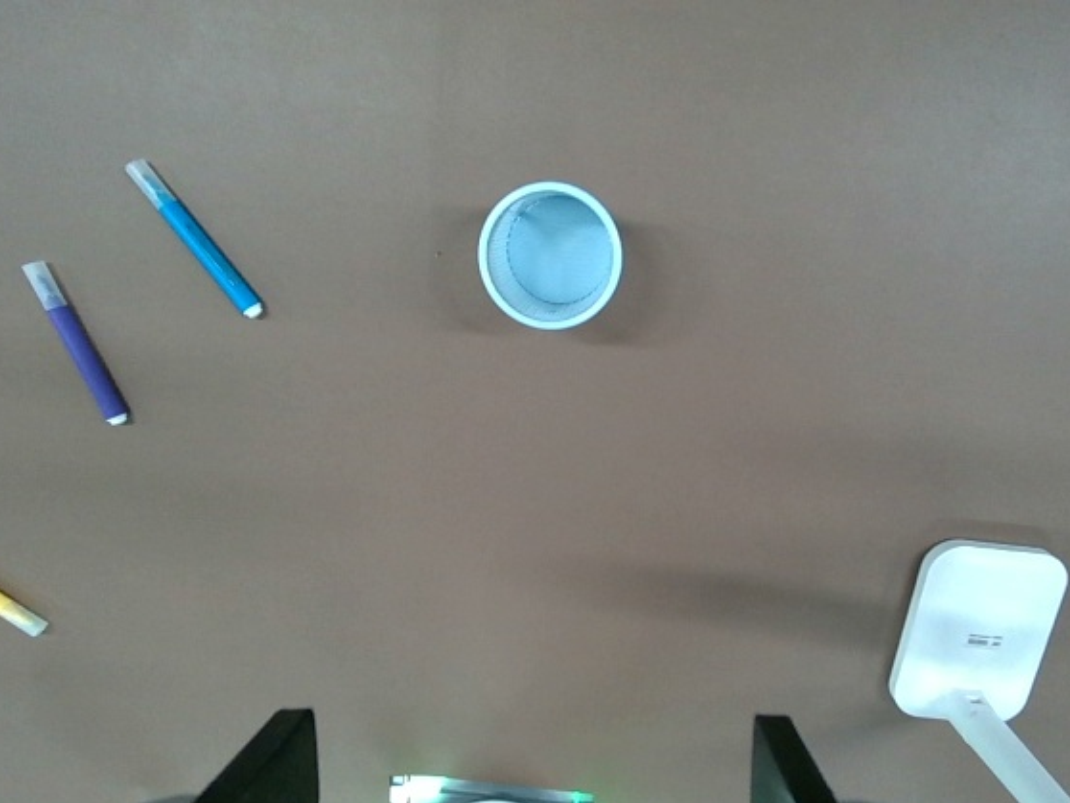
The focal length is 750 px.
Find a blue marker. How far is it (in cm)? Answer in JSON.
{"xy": [179, 219], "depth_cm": 54.7}
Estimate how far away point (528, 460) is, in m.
0.610
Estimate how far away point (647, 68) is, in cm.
51.8
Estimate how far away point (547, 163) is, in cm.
53.9
